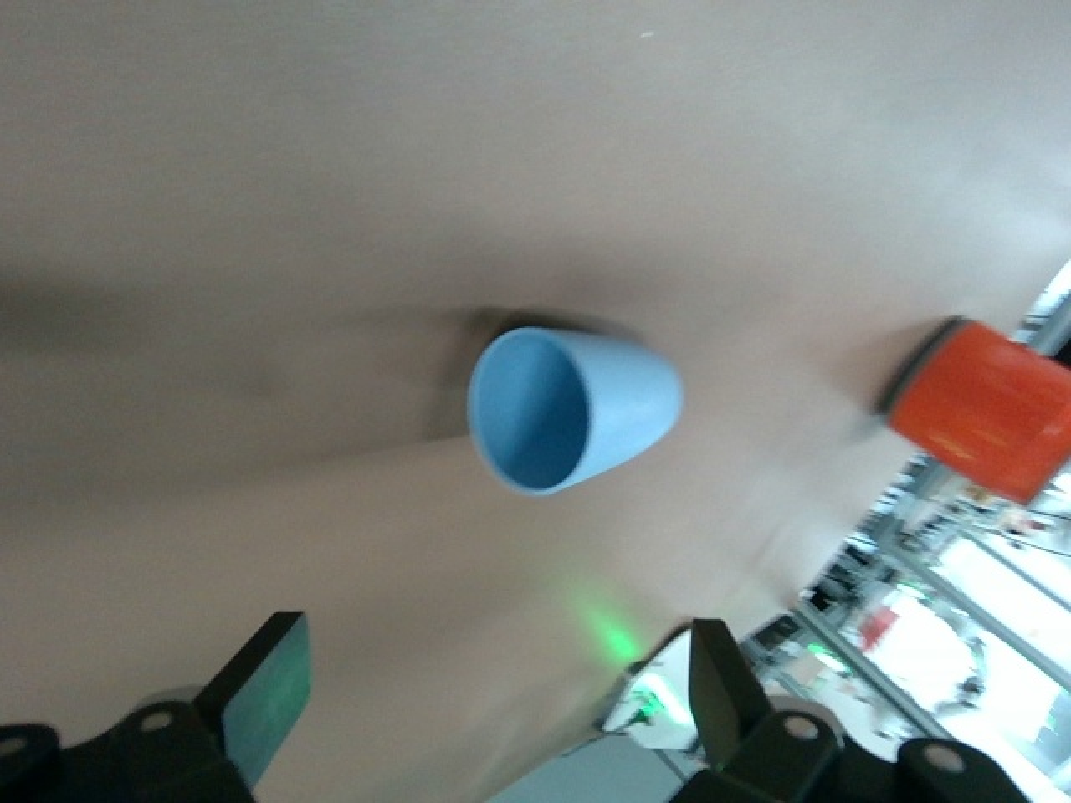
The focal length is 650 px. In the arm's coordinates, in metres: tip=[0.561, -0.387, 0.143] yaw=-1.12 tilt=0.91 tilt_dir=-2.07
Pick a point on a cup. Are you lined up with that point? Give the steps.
Cup: pixel (573, 407)
Spot straight below the gripper: (281, 358)
Gap right in the image ≈ 0.135 m
Gap up in the image ≈ -0.097 m
Image right, in the arm's axes = (cos(yaw), sin(yaw)) = (cos(-1.12), sin(-1.12)) = (0.436, -0.900)
Image up, in the arm's axes = (-sin(yaw), cos(yaw)) = (0.900, 0.436)
Move = gap right × image right + gap up × image up = 0.135 × (0.436, -0.900) + (-0.097) × (0.900, 0.436) = (-0.028, -0.164) m
Goal = tip + move = (0.561, -0.387) + (-0.028, -0.164) = (0.533, -0.551) m
Distance to move = √((-0.028)² + (-0.164)²) = 0.166 m
Lined up (within 0.02 m)? 0.166 ≥ 0.02, so no
